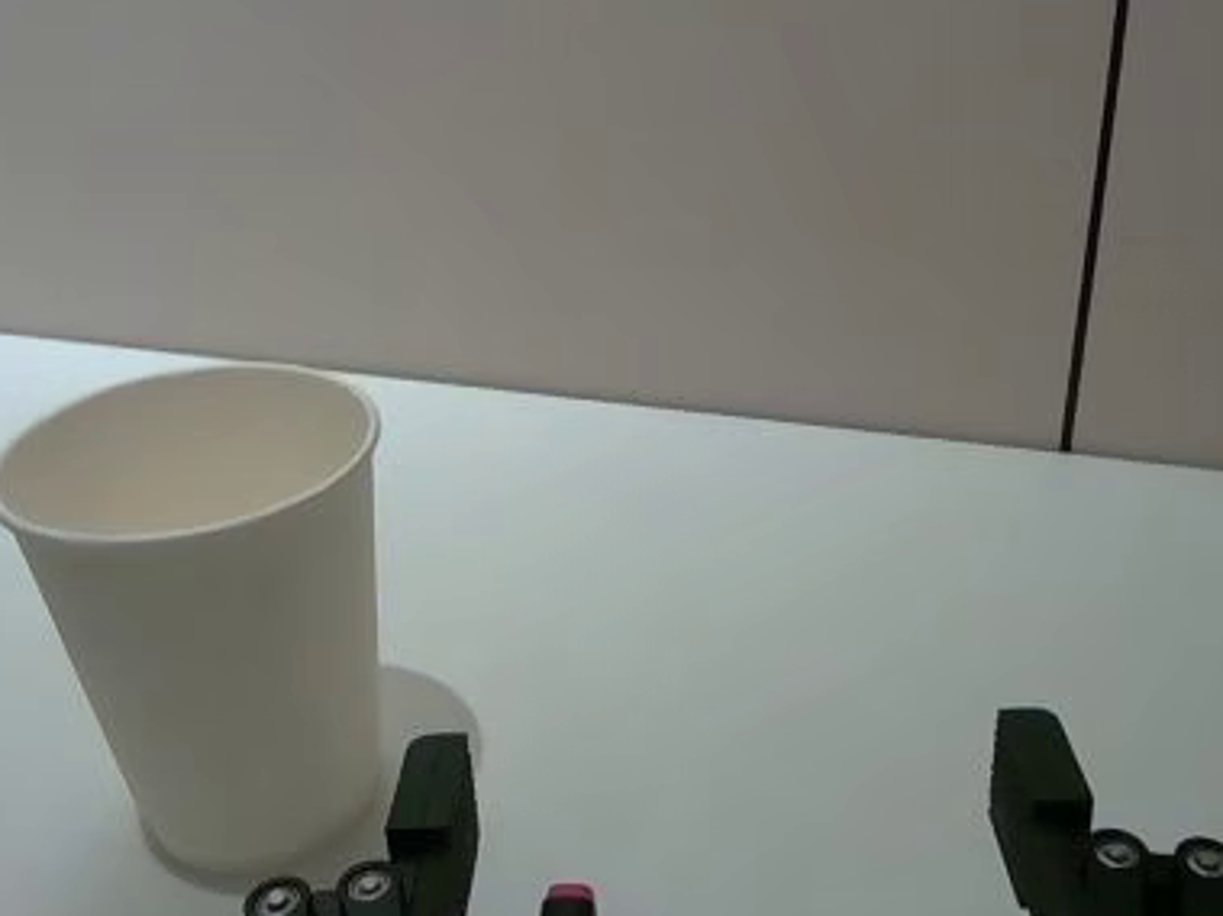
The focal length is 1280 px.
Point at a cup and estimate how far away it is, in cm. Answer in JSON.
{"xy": [211, 598], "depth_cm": 27.8}
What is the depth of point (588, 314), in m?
0.545
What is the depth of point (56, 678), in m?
0.397
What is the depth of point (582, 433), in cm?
53.8
